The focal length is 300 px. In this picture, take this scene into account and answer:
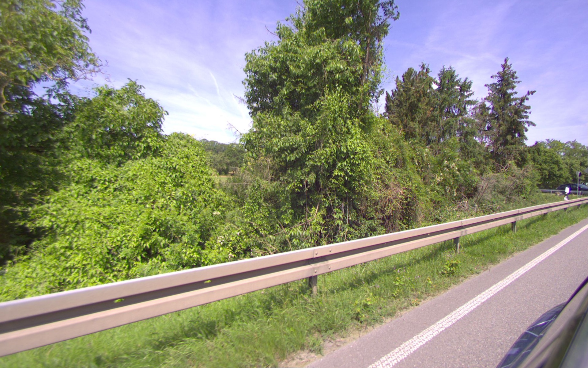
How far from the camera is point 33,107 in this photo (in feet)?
25.5

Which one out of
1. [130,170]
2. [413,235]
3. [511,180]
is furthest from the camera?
[511,180]

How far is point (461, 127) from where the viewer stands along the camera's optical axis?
25.0 m

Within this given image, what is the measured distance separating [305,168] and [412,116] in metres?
16.9

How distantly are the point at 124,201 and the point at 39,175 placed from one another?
6155 mm

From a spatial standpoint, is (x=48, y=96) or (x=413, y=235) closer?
(x=48, y=96)

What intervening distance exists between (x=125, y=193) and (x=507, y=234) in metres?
9.89

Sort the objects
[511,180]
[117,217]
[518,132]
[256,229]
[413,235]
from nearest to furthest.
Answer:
[117,217]
[256,229]
[413,235]
[511,180]
[518,132]

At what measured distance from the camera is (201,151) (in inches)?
328

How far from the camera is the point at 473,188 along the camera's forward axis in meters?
29.4

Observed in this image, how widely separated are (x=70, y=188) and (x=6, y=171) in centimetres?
339

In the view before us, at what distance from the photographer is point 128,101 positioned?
832 cm

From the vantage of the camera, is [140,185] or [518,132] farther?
[518,132]

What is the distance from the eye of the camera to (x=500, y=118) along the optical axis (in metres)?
27.8

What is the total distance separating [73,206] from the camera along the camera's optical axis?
5.97 metres

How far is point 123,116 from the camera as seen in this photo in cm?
737

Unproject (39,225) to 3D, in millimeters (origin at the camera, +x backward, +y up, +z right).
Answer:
(-5931, -852, -4897)

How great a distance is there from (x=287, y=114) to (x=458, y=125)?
71.0 feet

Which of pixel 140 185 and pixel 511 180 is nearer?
pixel 140 185

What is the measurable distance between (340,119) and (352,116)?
831mm

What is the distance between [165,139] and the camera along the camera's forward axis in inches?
306

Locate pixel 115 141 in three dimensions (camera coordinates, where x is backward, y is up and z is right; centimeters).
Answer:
(-869, 108, -500)

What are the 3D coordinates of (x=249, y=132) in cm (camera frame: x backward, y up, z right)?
(-770, 116, -103)
